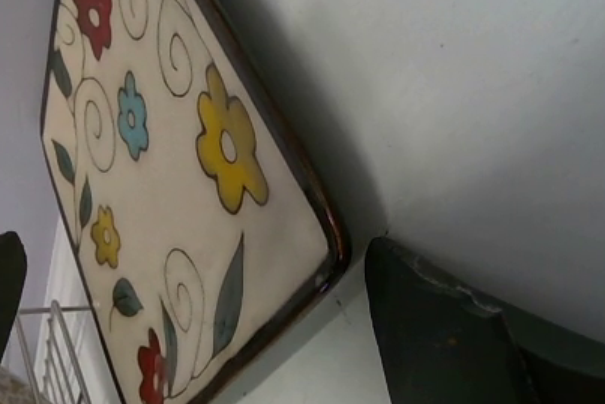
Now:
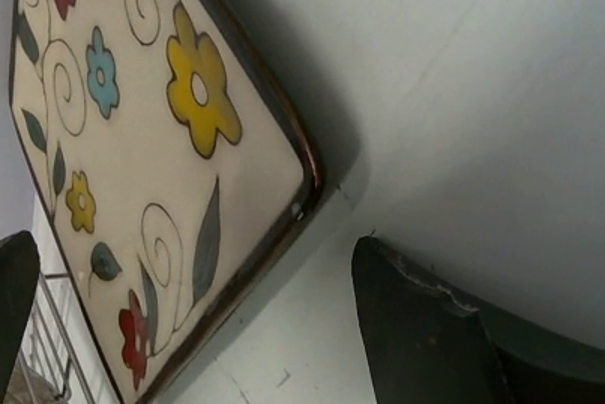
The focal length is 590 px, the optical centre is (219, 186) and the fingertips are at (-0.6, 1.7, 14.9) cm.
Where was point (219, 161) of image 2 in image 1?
[245, 218]
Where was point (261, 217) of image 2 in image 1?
[284, 280]
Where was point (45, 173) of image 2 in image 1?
[72, 204]
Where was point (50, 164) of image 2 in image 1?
[77, 196]
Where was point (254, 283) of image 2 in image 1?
[274, 344]
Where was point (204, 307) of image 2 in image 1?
[225, 359]
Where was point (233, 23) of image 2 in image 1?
[265, 93]
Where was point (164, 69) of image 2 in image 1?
[194, 122]
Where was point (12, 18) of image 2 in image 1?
[48, 54]
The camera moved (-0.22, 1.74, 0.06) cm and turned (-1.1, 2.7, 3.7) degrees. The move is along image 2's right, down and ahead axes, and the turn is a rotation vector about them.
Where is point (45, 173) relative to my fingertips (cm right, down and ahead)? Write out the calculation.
Match in image 1: (72, 204)
Lens distortion: small
Without the rotation = (72, 204) rotated by (1.1, -2.7, -3.7) degrees = (43, 203)
Shift in y = 203 − 173 = 30 px
Pixels from centre = 203 − 186 = 17 px
Depth = (focal length × move down − pixels from centre × move ahead) ÷ shift = (590 × 1.74 − 17 × 0.06) ÷ 30 = (1026.6 − 1.02) ÷ 30 = 1025.58 ÷ 30 = 34.2 cm
Right of the camera = (x − centre x) × depth ÷ focal length = (45 − 219) × 34.2 ÷ 590 = -10.1 cm
Down from the camera = (y − centre y) × depth ÷ focal length = (173 − 186) × 34.2 ÷ 590 = -0.8 cm
From the fingertips = (right, down, depth) − fingertips = (-10.1, -0.8, 34.2) − (-0.6, 1.7, 14.9) = (-9.5, -2.5, 19.3) cm
If I closed now, would that point be between the fingertips? no
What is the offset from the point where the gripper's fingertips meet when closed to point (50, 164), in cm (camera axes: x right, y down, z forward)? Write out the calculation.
Match in image 1: (77, 196)
Lens distortion: small
Without the rotation = (77, 196) rotated by (1.1, -2.7, -3.7) degrees = (48, 195)
Shift in y = 195 − 164 = 31 px
Pixels from centre = 195 − 186 = 9 px
Depth = (focal length × move down − pixels from centre × move ahead) ÷ shift = (590 × 1.74 − 9 × 0.06) ÷ 31 = (1026.6 − 0.54) ÷ 31 = 1026.06 ÷ 31 = 33.1 cm
Right of the camera = (x − centre x) × depth ÷ focal length = (50 − 219) × 33.1 ÷ 590 = -9.5 cm
Down from the camera = (y − centre y) × depth ÷ focal length = (164 − 186) × 33.1 ÷ 590 = -1.2 cm
From the fingertips = (right, down, depth) − fingertips = (-9.5, -1.2, 33.1) − (-0.6, 1.7, 14.9) = (-8.9, -2.9, 18.2) cm
If I closed now, would that point be between the fingertips? no
